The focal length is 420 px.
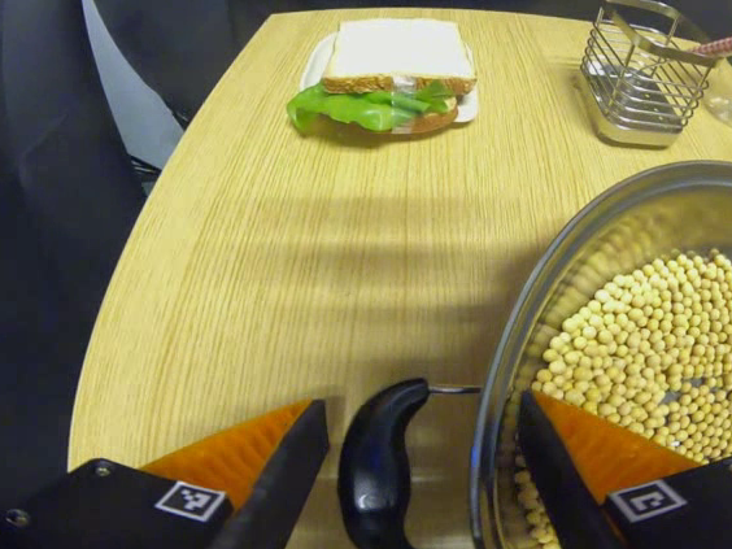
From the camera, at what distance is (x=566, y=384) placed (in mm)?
177

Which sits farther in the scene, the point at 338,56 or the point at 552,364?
the point at 338,56

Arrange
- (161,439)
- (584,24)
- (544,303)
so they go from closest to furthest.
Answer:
(544,303) → (161,439) → (584,24)

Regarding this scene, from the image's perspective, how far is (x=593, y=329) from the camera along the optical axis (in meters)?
0.187

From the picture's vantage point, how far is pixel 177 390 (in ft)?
0.731

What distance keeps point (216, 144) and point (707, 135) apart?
0.447 m

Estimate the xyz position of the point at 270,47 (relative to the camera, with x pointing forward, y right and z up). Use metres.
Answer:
(0.382, -0.112, 0.275)

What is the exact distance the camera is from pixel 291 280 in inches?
9.79

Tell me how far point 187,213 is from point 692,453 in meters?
0.366

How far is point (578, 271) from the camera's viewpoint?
170 millimetres

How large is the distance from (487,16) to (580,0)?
0.127 m

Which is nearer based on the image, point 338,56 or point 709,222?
point 709,222

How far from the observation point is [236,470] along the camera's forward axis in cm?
10.5

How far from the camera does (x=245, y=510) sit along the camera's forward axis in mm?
85

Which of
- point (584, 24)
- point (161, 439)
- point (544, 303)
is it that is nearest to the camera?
point (544, 303)

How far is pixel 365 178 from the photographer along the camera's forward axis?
279 millimetres

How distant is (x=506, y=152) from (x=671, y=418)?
0.759 feet

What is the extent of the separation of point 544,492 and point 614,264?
13.4cm

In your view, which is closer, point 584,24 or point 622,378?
point 622,378

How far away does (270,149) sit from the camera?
30.3 cm

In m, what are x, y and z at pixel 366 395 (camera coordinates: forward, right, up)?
(0.212, -0.001, -0.073)

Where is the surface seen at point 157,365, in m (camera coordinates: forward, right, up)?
(0.231, -0.129, -0.068)

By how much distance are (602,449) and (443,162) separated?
234 mm
